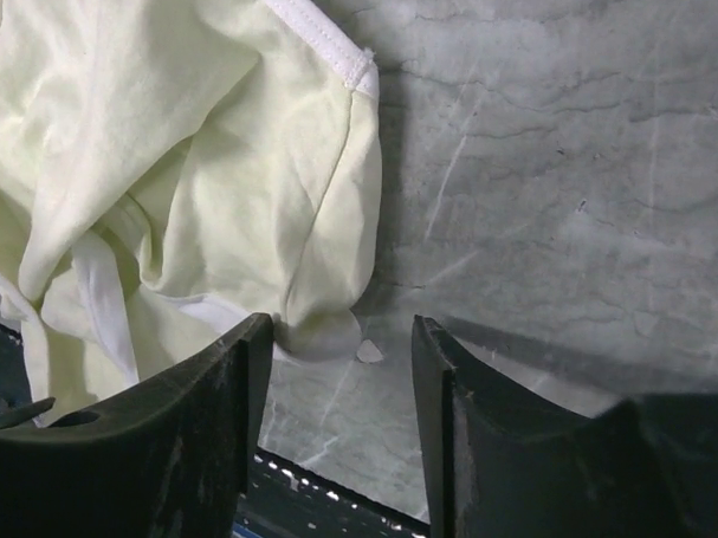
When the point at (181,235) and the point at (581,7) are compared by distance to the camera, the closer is the point at (581,7).
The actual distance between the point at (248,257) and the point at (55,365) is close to 14.2 centimetres.
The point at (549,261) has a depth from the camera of 13.1 centimetres.
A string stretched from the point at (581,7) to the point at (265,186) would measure 9.3 centimetres.
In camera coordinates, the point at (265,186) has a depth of 15.3 centimetres.
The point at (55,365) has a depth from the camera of 23.8 centimetres.
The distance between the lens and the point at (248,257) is 15.9 centimetres.
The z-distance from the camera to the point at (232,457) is 10.1 centimetres.
